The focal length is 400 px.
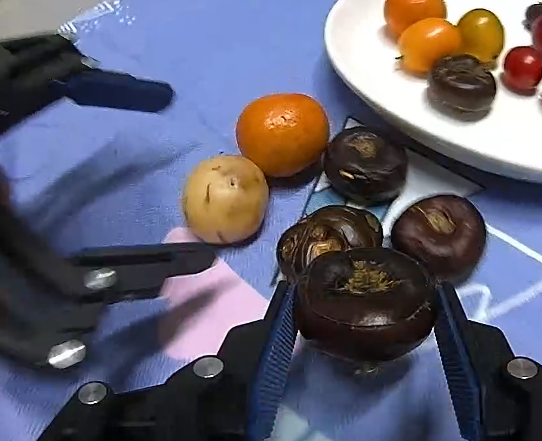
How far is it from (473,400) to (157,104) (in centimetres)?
19.1

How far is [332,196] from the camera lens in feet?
0.65

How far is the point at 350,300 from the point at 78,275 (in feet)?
0.28

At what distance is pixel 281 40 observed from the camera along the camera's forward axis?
29.8 cm

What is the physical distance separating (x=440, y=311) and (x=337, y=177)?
0.10 m

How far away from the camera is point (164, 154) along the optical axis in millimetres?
238

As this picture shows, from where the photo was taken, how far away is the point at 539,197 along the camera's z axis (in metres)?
0.17

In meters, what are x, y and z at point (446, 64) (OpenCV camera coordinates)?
(0.096, -0.088, 0.197)

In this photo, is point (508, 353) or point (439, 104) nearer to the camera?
point (508, 353)

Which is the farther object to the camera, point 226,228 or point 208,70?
point 208,70

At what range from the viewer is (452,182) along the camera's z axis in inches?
7.30

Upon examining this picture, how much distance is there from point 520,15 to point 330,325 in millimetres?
318

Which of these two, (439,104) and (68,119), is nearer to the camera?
(439,104)

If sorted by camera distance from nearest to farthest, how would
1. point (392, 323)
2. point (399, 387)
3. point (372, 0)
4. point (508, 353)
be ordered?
point (508, 353) → point (392, 323) → point (399, 387) → point (372, 0)

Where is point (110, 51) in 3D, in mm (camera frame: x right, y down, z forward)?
(-165, -156, 346)

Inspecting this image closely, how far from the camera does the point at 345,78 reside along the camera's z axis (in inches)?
7.71

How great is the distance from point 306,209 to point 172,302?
3.07 inches

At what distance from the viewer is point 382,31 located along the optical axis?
0.26 metres

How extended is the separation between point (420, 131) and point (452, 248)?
55mm

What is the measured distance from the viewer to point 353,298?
104 millimetres

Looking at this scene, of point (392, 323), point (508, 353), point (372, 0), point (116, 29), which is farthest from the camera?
point (116, 29)

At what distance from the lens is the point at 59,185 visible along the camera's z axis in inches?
9.54

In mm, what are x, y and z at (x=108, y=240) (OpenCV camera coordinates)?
(-89, 12, 206)
